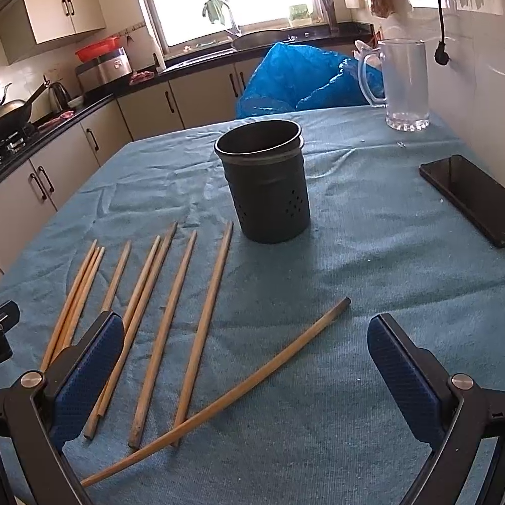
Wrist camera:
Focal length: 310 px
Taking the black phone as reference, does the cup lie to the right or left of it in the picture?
left
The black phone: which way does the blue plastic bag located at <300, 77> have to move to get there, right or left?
right
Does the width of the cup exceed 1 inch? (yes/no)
yes
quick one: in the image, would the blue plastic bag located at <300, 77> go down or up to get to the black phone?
down
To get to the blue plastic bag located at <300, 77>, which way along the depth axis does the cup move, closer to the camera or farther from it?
farther
